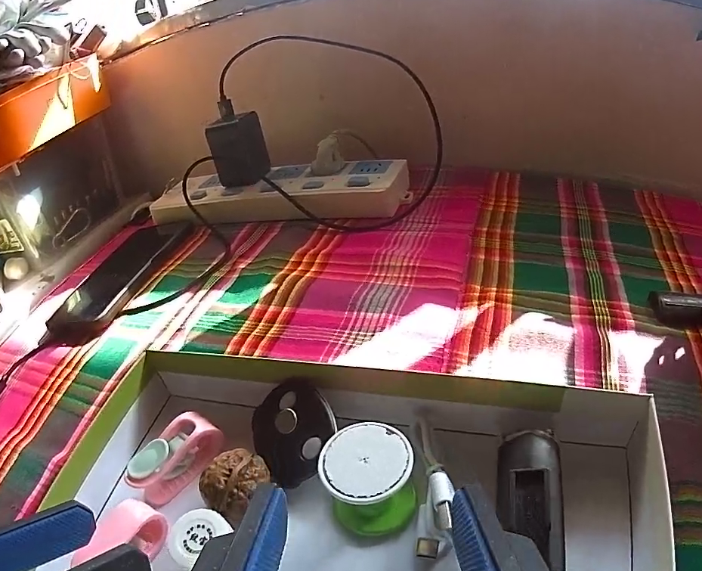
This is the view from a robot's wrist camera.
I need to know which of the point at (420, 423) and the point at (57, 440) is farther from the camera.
the point at (57, 440)

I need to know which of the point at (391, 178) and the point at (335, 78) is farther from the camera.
the point at (335, 78)

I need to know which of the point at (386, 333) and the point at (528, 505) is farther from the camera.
the point at (386, 333)

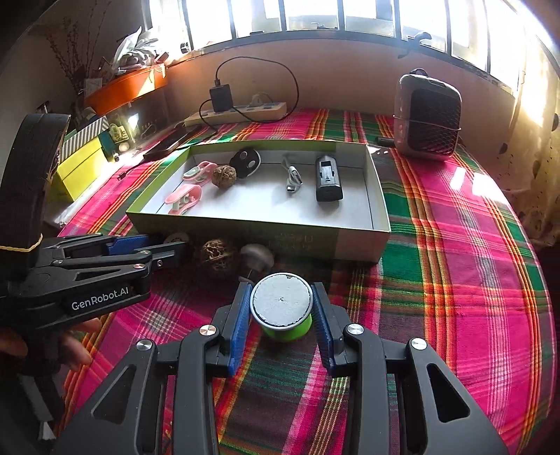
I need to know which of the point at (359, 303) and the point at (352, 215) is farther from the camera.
the point at (352, 215)

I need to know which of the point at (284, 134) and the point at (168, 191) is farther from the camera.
the point at (284, 134)

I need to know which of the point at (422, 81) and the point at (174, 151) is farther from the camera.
the point at (174, 151)

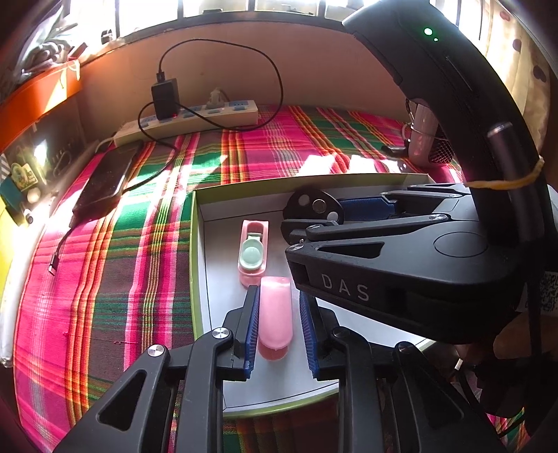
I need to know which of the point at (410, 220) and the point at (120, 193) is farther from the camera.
the point at (120, 193)

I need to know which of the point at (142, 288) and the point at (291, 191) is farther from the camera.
the point at (291, 191)

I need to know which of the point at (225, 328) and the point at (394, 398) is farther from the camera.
the point at (225, 328)

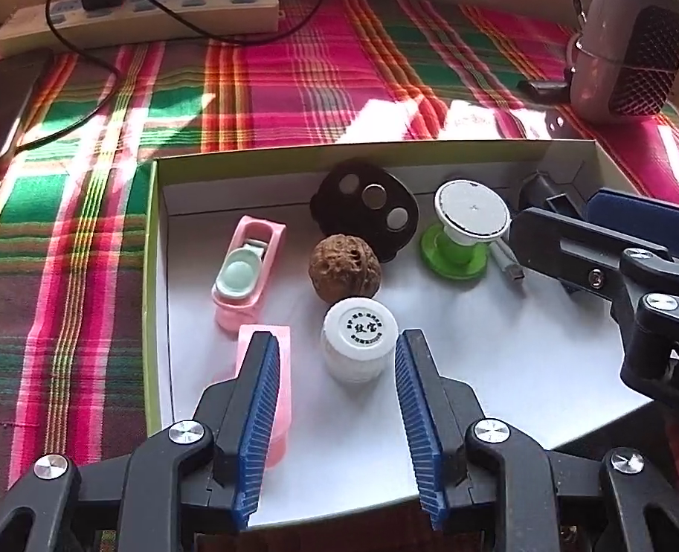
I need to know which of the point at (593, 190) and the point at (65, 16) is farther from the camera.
the point at (65, 16)

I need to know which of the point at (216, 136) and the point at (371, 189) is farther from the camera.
the point at (216, 136)

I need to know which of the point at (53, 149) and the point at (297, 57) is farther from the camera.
the point at (297, 57)

